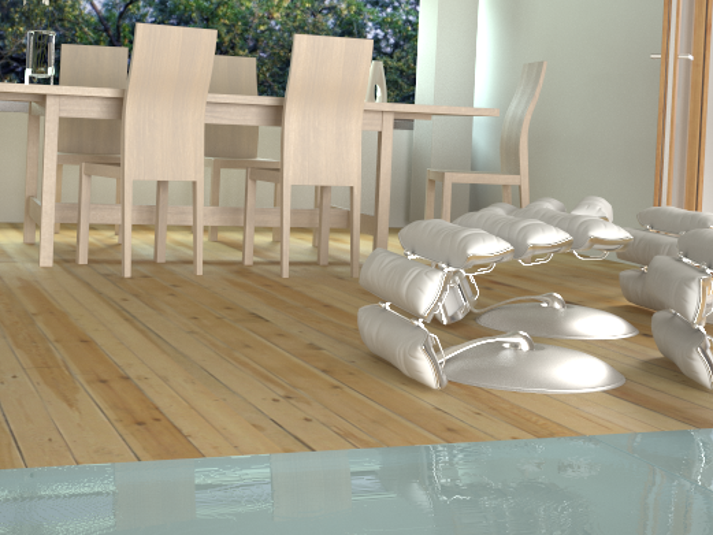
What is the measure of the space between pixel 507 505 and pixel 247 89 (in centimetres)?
503

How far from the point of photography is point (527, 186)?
20.0 feet

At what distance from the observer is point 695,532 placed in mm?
2062

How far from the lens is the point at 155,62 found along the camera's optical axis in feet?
15.8

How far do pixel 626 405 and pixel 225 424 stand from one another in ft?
3.30

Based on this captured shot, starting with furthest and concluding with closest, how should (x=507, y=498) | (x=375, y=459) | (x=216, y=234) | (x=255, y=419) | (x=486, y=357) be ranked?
(x=216, y=234), (x=486, y=357), (x=255, y=419), (x=375, y=459), (x=507, y=498)

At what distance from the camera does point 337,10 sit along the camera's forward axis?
8.02m

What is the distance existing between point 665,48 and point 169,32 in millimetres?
2095

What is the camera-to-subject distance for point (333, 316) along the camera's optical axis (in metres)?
4.12

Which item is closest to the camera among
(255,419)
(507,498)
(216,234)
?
(507,498)

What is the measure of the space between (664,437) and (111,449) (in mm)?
1185

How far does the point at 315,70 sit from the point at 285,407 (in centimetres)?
249

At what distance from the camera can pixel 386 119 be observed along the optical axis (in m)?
5.48

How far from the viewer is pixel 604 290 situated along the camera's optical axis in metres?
5.17

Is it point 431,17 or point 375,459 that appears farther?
point 431,17

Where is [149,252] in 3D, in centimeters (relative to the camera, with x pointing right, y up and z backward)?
(-98, 7, -578)

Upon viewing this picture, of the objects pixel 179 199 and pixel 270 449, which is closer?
pixel 270 449

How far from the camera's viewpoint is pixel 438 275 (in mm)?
2968

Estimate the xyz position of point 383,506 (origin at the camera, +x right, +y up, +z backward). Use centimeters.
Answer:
(5, -40, -211)

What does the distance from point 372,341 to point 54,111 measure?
2293 mm

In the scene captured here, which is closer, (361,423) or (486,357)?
(361,423)

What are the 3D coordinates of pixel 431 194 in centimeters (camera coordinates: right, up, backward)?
(39, 38, -637)

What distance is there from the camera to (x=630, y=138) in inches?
247
